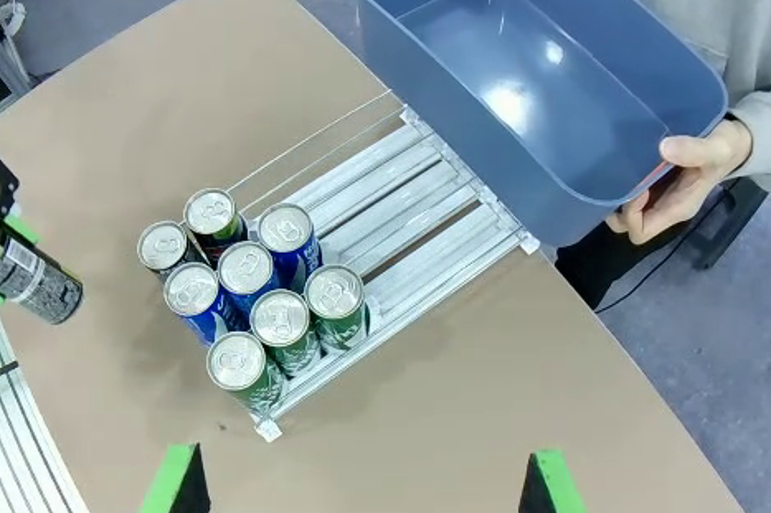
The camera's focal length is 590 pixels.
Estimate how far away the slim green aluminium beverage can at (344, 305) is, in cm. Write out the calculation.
True span: about 4.7 cm
Endpoints: (312, 312), (365, 302)
Apparent span = sqrt((365 - 312)^2 + (312 - 302)^2) = 54 px
Distance from the camera = focal length * true span / apparent span = 590 * 4.7 / 54 = 51.4 cm
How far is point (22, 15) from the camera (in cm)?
202.1
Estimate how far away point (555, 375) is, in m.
0.621
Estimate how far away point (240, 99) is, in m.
0.771
